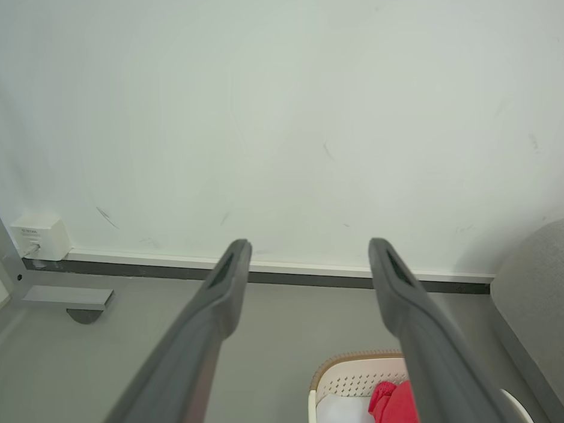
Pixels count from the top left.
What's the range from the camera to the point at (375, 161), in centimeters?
60.7
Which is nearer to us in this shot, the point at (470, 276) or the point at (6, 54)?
point at (6, 54)
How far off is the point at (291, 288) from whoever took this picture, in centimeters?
77.3
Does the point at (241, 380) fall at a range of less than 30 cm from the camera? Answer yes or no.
no
